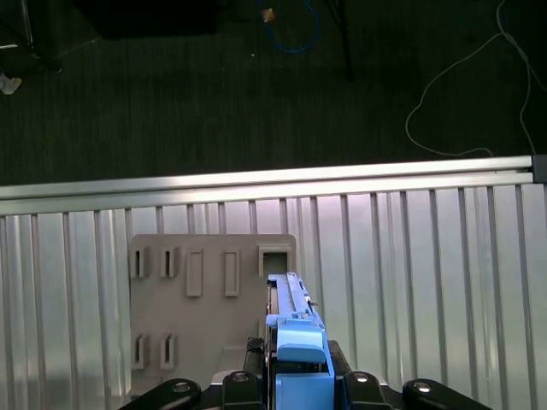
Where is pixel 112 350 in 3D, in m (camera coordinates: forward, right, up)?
(0.427, -0.206, -0.180)

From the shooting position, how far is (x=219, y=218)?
0.434 m

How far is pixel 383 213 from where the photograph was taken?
0.444 meters

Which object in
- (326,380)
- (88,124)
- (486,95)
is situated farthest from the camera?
(486,95)

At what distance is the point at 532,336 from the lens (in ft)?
1.487

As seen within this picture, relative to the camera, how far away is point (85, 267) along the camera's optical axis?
426 millimetres

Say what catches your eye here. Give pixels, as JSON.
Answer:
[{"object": "disk", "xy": [273, 299]}]

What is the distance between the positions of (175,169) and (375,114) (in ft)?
2.573

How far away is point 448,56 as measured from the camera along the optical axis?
131.1cm

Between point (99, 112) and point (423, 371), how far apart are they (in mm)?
1293

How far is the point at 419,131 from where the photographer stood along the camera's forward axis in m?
1.299

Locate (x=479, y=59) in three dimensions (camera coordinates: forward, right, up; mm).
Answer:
(1318, 809, 592)

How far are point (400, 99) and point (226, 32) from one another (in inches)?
27.99

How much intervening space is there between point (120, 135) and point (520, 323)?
4.172 ft

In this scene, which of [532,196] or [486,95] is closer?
[532,196]

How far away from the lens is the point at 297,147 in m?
1.271

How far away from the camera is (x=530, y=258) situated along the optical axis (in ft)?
1.488
